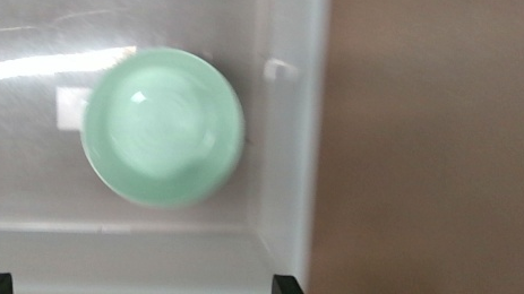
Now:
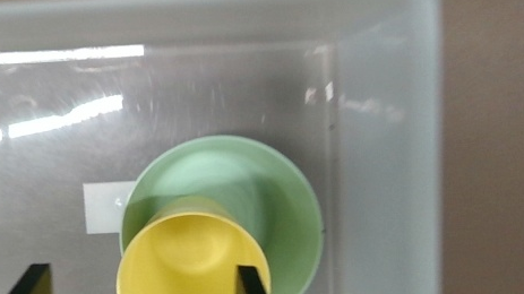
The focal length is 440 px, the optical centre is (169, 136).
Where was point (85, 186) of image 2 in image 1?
[58, 89]
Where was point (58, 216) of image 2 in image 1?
[34, 112]
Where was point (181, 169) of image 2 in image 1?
[138, 80]
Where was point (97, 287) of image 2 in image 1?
[64, 173]
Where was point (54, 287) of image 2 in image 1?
[28, 171]
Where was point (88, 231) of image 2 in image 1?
[59, 126]
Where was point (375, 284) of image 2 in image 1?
[279, 177]
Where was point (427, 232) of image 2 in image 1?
[307, 124]
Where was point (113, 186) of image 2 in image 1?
[81, 90]
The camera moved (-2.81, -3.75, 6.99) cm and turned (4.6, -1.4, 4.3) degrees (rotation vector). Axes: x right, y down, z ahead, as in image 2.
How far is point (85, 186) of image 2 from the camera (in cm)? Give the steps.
In image 1: (58, 89)
Lens distortion: small
With the camera's turn undone = (58, 89) rotated by (-4.6, 1.4, -4.3) degrees = (68, 133)
Shift in y = 133 - 186 = -53 px
Pixels from centre = 133 - 136 = -3 px
Depth = (focal length × move down - pixels from centre × move ahead) / shift = (440 × (-3.75) - (-3) × 6.99) / (-53) = (-1650 - (-20.97)) / (-53) = -1629.03 / (-53) = 30.7 cm
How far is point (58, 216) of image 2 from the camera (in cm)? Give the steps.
In image 1: (34, 112)
Lens distortion: small
With the camera's turn undone = (34, 112) rotated by (-4.6, 1.4, -4.3) degrees = (46, 157)
Shift in y = 157 - 216 = -59 px
Pixels from centre = 157 - 136 = 21 px
Depth = (focal length × move down - pixels from centre × move ahead) / shift = (440 × (-3.75) - 21 × 6.99) / (-59) = (-1650 - 146.79) / (-59) = -1796.79 / (-59) = 30.5 cm
